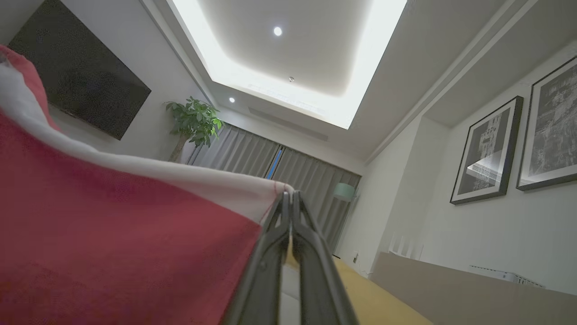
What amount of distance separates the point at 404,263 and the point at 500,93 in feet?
4.33

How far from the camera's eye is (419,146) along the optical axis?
6.274 feet

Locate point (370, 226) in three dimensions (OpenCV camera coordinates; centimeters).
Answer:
(78.6, 44.4, 214.8)

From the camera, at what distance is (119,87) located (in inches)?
88.10

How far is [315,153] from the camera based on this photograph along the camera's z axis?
3855mm

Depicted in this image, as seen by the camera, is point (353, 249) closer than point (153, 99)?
Yes

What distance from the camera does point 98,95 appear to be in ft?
6.80

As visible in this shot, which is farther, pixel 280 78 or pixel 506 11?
pixel 280 78

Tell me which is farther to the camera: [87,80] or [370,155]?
[370,155]

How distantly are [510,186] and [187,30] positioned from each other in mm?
3340

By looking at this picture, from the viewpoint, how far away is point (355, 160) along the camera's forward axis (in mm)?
3793

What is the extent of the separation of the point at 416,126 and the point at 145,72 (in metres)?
2.99

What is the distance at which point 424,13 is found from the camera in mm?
1448

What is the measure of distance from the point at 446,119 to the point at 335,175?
2064 millimetres

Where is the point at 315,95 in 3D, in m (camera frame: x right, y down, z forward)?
(0.352, -1.111, 2.922)

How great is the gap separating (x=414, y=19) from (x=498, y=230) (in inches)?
57.22

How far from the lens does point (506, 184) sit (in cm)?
110.4

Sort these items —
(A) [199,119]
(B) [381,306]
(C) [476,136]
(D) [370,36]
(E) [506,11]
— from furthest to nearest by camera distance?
(A) [199,119] → (D) [370,36] → (C) [476,136] → (E) [506,11] → (B) [381,306]

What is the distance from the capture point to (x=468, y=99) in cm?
161.0

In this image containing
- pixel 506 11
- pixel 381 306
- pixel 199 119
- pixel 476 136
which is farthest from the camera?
pixel 199 119

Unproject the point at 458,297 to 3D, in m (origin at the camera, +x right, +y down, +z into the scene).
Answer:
(0.621, 0.427, 0.790)

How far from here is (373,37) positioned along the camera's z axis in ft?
6.02

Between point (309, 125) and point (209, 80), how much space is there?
5.686ft
